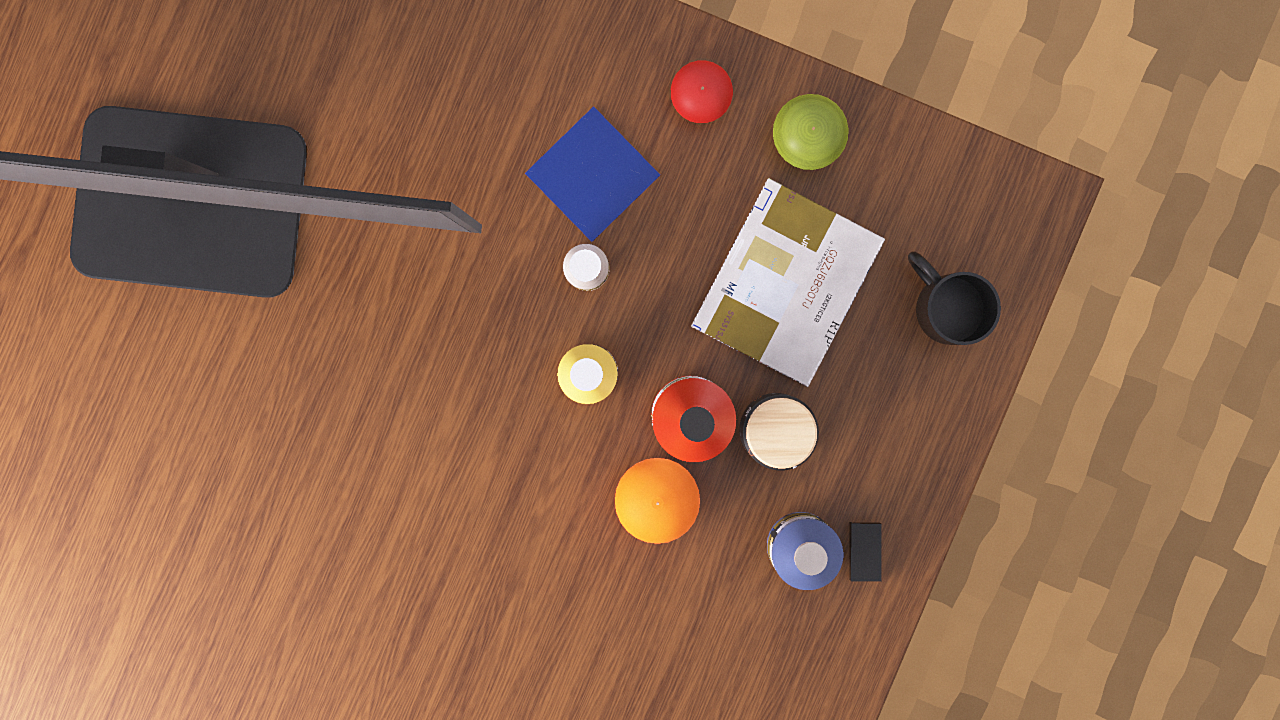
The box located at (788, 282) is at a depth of 2.38m.
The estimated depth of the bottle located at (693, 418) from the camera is 2.10m.
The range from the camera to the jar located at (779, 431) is 2.30m.
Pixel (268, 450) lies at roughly 2.40m from the camera.
